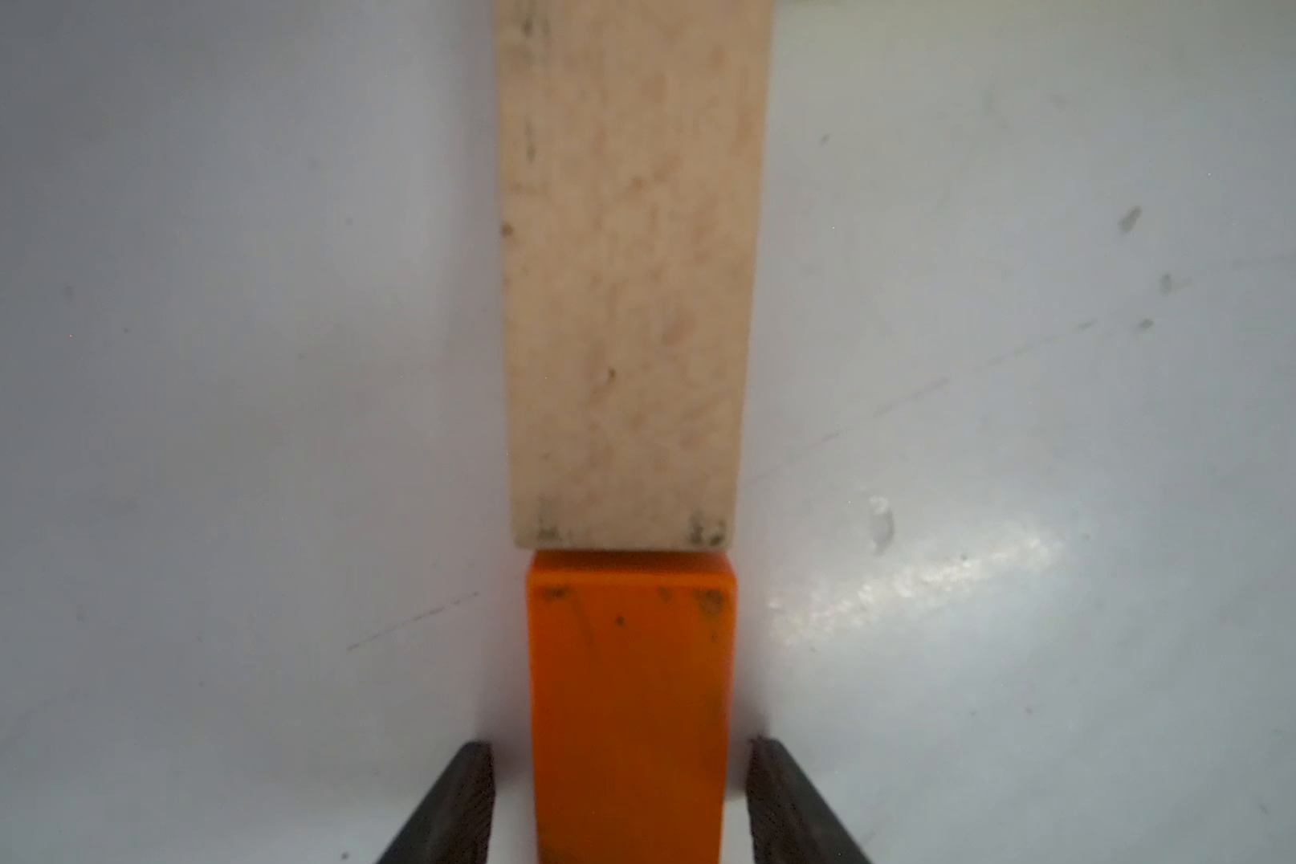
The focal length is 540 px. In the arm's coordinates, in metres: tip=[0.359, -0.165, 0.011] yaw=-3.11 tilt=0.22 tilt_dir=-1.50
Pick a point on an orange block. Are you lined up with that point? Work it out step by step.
Orange block: pixel (629, 734)
Where the gripper would land: (621, 775)
Error right in the picture ≈ 0.001 m
Error up in the picture ≈ 0.020 m
Picture right, in the arm's axes = (cos(yaw), sin(yaw)) = (cos(-3.11), sin(-3.11)) = (-1.000, -0.032)
Picture up, in the arm's axes = (-sin(yaw), cos(yaw)) = (0.032, -1.000)
Move = error right × picture right + error up × picture up = 0.001 × (-1.000, -0.032) + 0.020 × (0.032, -1.000) = (0.000, -0.020) m
New position = tip + move = (0.359, -0.165) + (0.000, -0.020) = (0.359, -0.185) m
Length of the move = √(0.000² + (-0.020)²) = 0.02000 m
Lined up (within 0.02 m)? 0.02000 ≥ 0.02, so no
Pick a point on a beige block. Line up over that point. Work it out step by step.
Beige block: pixel (625, 276)
Where the gripper would land: (621, 775)
Error right in the picture ≈ 0.000 m
Error up in the picture ≈ 0.077 m
Picture right, in the arm's axes = (cos(yaw), sin(yaw)) = (cos(-3.11), sin(-3.11)) = (-1.000, -0.032)
Picture up, in the arm's axes = (-sin(yaw), cos(yaw)) = (0.032, -1.000)
Move = error right × picture right + error up × picture up = 0.000 × (-1.000, -0.032) + 0.077 × (0.032, -1.000) = (0.002, -0.077) m
New position = tip + move = (0.359, -0.165) + (0.002, -0.077) = (0.361, -0.242) m
Length of the move = √(0.002² + (-0.077)²) = 0.077 m
Lined up to begin with (within 0.02 m)? 0.077 ≥ 0.02, so no
